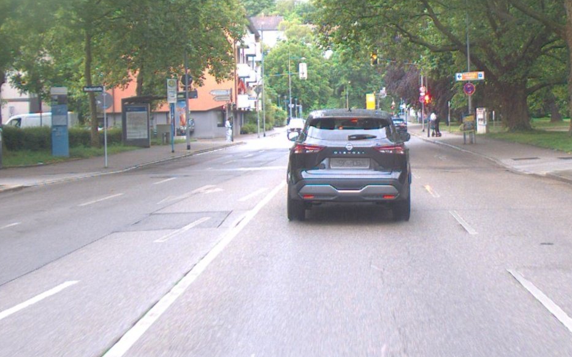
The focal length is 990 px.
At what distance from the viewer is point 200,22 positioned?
50746 mm

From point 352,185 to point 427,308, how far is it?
5596 millimetres

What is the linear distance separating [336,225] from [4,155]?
86.1 ft

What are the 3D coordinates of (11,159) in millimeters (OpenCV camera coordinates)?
(-10050, -701, 37480)

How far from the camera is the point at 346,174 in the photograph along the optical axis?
13.6 meters

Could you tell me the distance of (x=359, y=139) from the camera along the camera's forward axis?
44.8 feet

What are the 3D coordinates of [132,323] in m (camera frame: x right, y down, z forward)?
(-1.12, 1.01, 7.49)

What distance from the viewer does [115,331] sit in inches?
284

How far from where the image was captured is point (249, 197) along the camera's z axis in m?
18.7

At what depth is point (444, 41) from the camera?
70.2 metres

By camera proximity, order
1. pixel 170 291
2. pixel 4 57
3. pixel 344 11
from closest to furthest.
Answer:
1. pixel 170 291
2. pixel 4 57
3. pixel 344 11

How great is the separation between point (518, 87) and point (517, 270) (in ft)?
175

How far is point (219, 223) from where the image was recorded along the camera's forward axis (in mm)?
14246

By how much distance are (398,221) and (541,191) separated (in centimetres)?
653

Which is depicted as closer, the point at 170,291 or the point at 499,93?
the point at 170,291

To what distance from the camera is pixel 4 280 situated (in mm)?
9879

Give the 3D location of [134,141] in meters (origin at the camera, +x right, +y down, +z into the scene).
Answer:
(-8.35, -1.95, 55.60)

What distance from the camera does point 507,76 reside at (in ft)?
167

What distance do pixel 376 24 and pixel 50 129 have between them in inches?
962

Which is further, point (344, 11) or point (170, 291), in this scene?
point (344, 11)

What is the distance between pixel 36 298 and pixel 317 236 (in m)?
4.92

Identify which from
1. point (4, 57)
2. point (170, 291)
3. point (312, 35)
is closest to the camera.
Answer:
point (170, 291)

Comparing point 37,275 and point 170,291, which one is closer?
point 170,291
